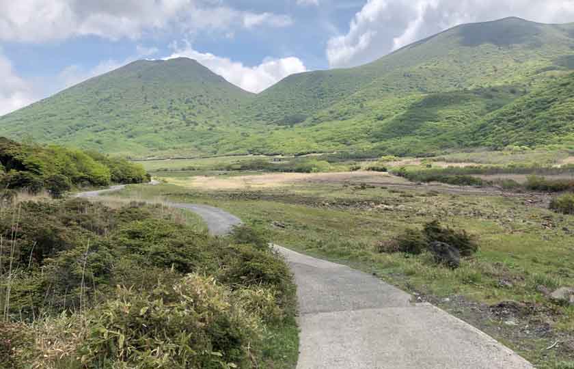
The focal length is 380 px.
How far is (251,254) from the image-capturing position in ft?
32.1

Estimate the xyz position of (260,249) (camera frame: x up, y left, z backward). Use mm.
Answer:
(-2158, 893, -12641)

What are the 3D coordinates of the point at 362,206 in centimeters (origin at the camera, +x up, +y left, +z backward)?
(-290, -1017, -5150)

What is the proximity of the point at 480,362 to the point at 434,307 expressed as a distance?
3.00 metres

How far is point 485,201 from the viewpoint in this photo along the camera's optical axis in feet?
176

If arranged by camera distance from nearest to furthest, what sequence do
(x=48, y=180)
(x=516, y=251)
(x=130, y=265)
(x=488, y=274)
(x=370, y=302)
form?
1. (x=130, y=265)
2. (x=370, y=302)
3. (x=488, y=274)
4. (x=516, y=251)
5. (x=48, y=180)

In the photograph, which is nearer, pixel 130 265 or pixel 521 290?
pixel 130 265

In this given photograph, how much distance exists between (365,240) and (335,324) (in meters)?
15.8

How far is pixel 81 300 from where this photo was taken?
616cm

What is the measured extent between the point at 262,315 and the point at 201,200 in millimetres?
38591

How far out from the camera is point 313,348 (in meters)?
7.48

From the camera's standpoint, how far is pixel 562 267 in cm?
1938

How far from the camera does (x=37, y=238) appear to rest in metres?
10.0

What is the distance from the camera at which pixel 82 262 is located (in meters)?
7.37

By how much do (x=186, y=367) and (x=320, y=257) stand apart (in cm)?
1309

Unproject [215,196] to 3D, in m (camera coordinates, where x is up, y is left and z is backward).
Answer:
(-1.80, 10.75, -57.53)

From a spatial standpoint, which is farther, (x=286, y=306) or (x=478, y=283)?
(x=478, y=283)

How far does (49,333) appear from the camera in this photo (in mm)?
4906

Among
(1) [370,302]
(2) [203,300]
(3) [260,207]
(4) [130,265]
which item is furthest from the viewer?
(3) [260,207]

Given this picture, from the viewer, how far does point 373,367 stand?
6625 millimetres

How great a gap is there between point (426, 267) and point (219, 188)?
6592 centimetres

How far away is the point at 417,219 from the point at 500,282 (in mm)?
27503

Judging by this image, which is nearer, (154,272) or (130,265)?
(154,272)
